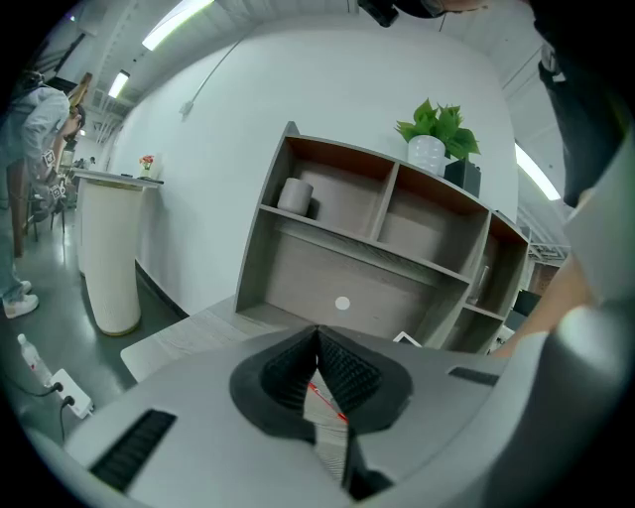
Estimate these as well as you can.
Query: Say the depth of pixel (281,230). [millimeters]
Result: 491
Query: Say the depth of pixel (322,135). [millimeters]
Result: 453
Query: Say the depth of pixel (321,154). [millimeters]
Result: 390
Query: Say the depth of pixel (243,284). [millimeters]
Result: 413
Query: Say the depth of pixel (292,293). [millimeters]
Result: 523
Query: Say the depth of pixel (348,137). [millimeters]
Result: 437
